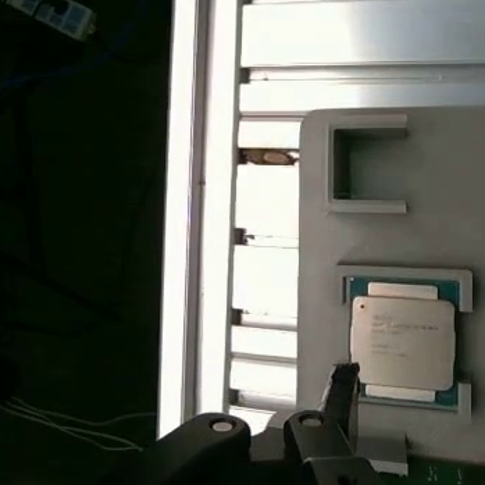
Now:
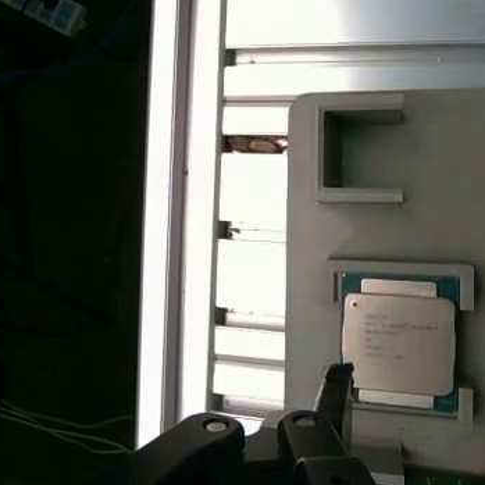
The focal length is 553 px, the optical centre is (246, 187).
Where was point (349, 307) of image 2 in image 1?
[357, 309]
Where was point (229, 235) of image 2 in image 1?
[245, 241]
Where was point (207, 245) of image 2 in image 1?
[224, 251]
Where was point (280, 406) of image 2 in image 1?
[292, 401]
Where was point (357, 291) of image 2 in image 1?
[364, 294]
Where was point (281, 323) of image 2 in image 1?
[293, 323]
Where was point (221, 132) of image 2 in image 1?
[237, 145]
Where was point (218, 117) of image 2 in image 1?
[234, 131]
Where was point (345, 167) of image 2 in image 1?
[353, 179]
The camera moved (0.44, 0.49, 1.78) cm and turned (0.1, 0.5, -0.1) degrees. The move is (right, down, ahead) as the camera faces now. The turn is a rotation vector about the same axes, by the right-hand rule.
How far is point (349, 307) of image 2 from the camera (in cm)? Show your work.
Match in image 1: (357, 309)
Lens distortion: small
With the camera's turn undone = (357, 309) rotated by (-0.1, -0.5, 0.1) degrees = (352, 310)
Parallax in x = 352 - 349 = 3 px, too small to triangulate
Estimated depth: about 21.8 cm
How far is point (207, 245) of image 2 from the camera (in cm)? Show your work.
Match in image 1: (224, 251)
Lens distortion: small
With the camera's turn undone = (224, 251) rotated by (-0.1, -0.5, 0.1) degrees = (219, 252)
Parallax in x = 219 - 207 = 12 px
Pixels from centre = 219 - 246 = -27 px
Depth = (focal length * move right - pixels from centre * move ahead) / parallax = (553 * 0.44 - (-27) * 1.78) / 12 = (243.32 - (-48.06)) / 12 = 291.38 / 12 = 24.3 cm
